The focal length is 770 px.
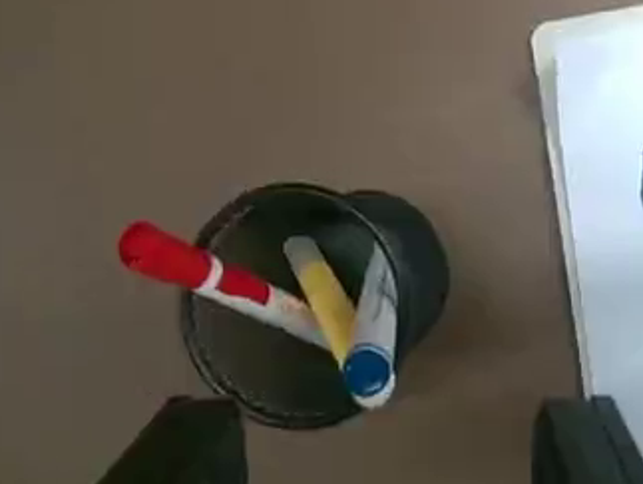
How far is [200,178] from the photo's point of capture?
405 mm

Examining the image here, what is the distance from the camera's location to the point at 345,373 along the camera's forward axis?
25.2 cm

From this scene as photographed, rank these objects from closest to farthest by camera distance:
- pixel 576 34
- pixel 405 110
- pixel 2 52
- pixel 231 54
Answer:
1. pixel 576 34
2. pixel 405 110
3. pixel 231 54
4. pixel 2 52

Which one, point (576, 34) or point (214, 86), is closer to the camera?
point (576, 34)

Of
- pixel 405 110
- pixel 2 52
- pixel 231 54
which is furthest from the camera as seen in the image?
pixel 2 52

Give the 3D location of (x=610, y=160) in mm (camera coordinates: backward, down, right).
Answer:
(-332, -37, 130)

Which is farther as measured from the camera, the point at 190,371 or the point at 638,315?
the point at 190,371

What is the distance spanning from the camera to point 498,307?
0.358 m

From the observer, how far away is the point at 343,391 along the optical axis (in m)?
0.297

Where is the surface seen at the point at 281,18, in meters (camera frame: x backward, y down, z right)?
(-0.384, -0.111, -0.019)

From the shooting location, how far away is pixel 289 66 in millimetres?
384

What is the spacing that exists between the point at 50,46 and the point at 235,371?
0.737 feet

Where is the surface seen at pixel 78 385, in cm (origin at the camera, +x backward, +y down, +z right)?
(-43.7, 7.4, -12.5)

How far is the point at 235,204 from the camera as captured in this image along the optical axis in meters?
0.300

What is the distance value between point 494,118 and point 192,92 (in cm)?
15.6

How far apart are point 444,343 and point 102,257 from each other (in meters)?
0.186

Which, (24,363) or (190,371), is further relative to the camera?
(24,363)

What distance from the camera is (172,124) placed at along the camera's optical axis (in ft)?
1.337

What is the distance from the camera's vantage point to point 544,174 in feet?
1.133

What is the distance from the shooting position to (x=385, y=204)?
0.345 meters

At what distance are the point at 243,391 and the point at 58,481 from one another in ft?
0.628

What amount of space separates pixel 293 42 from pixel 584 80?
0.471ft

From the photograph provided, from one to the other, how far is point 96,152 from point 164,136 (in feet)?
0.130
